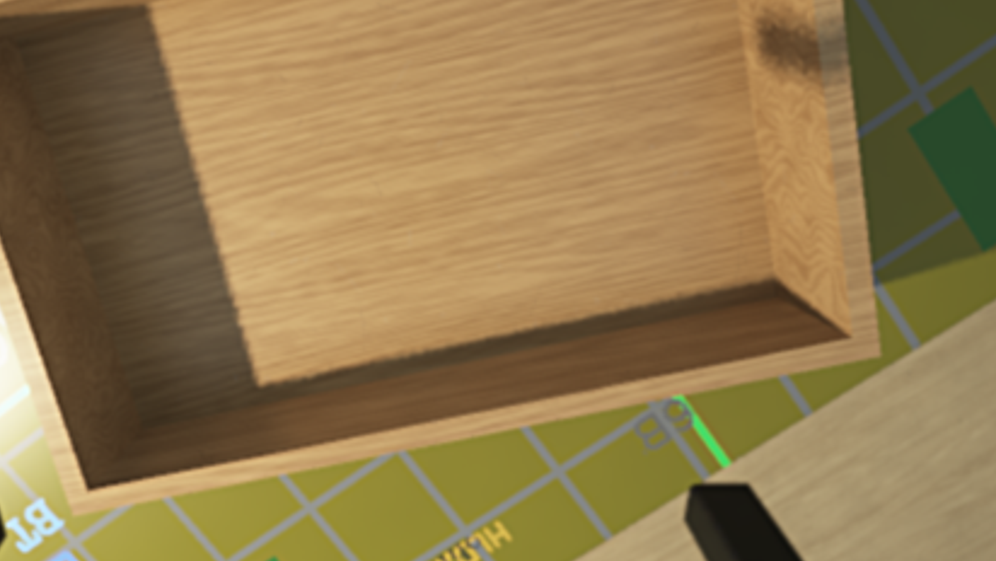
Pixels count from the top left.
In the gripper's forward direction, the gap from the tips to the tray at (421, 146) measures 6 inches.
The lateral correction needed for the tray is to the right.
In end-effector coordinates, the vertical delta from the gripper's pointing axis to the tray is 1 inch up.
